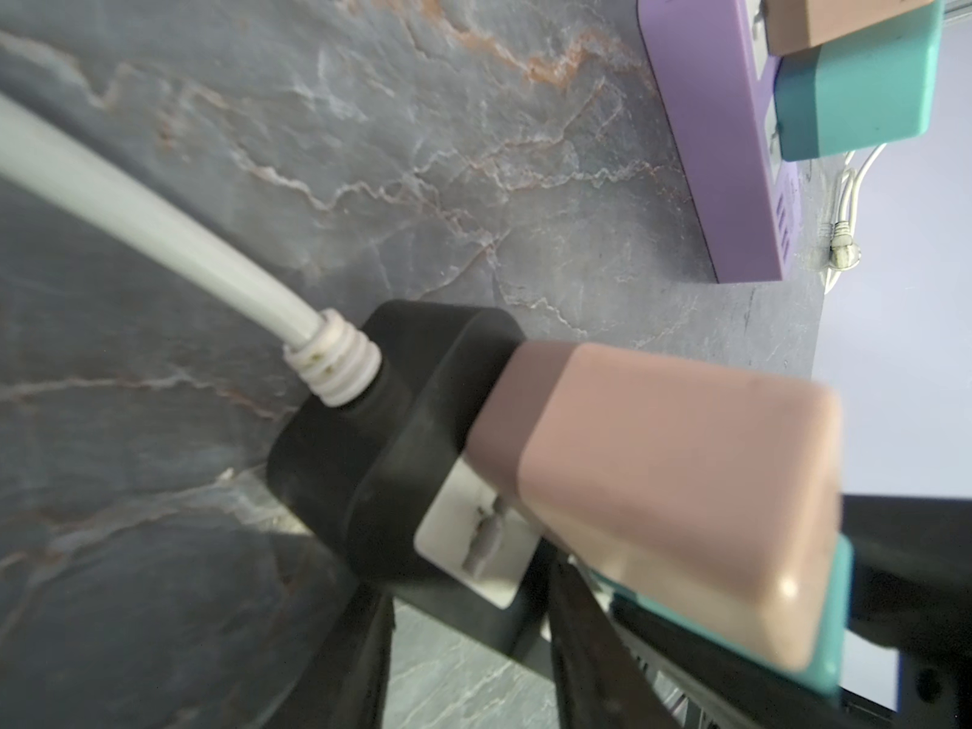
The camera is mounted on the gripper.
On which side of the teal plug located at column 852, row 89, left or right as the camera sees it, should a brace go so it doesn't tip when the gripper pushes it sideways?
right
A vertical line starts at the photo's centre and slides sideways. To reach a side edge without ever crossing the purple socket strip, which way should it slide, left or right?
left
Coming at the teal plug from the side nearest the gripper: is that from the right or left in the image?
left
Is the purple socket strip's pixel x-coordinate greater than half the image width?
yes
